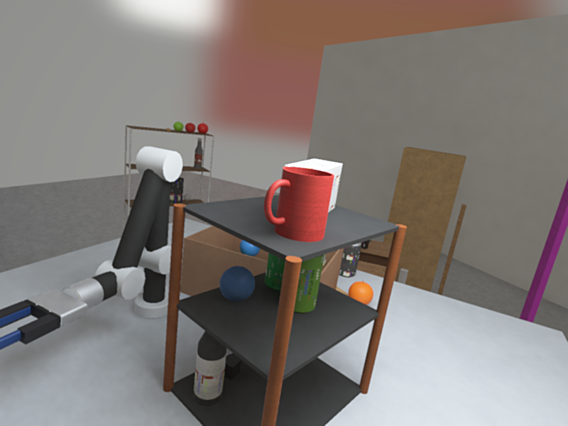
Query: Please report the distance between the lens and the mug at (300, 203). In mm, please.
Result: About 505 millimeters.
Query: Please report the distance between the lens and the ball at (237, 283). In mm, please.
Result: About 657 millimeters.
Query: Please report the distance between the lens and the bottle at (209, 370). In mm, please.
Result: About 651 millimeters.
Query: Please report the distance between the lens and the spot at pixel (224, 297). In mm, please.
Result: About 698 millimeters.
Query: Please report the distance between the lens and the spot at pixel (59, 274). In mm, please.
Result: About 1074 millimeters.
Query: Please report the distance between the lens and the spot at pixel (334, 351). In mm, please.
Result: About 897 millimeters.
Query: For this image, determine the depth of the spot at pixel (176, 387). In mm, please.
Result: About 706 millimeters.
